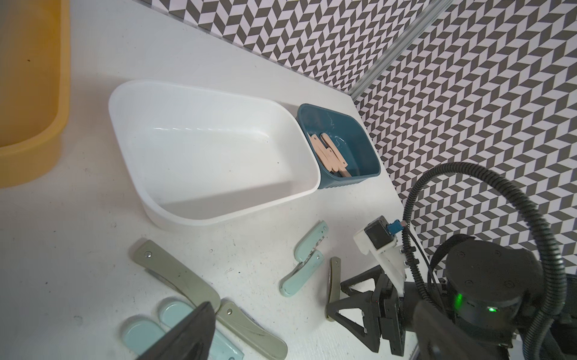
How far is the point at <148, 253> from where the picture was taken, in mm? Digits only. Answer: 208
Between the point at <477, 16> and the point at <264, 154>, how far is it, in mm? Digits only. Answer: 699
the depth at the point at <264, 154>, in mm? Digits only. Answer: 371
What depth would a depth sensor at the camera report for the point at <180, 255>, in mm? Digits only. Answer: 230
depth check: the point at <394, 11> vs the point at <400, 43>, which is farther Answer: point at <400, 43>
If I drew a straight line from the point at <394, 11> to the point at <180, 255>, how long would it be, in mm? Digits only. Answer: 777
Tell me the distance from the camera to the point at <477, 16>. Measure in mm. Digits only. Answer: 557
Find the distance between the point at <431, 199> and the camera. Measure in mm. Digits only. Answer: 703
